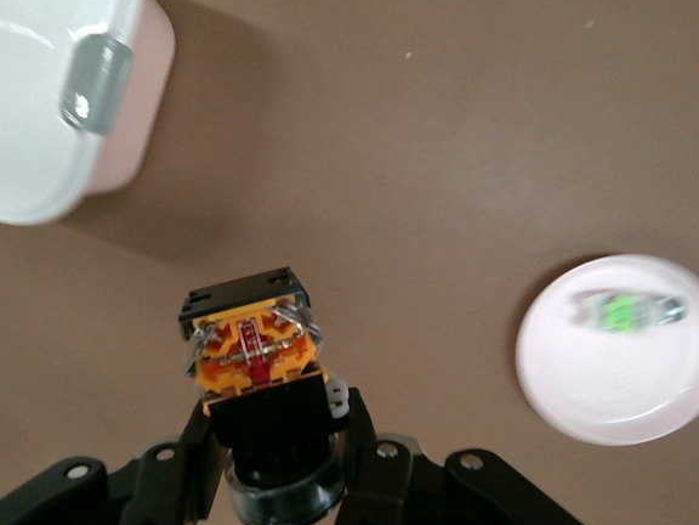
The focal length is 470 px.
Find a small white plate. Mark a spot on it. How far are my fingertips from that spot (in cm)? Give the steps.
Where the fingertips would meet: at (282, 411), depth ≈ 16.4 cm
Small white plate: at (606, 387), depth ≈ 46.0 cm
Forward = object depth − fingertip depth = 46.0 − 16.4 = 29.6 cm
Right of the fingertips ≈ 30.0 cm
Down from the fingertips ≈ 8.6 cm
Distance = √(forward² + right² + down²) = √(29.6² + 30.0² + 8.6²) = 43.0 cm
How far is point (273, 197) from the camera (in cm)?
47.5
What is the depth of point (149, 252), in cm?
49.4
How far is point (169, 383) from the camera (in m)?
0.506
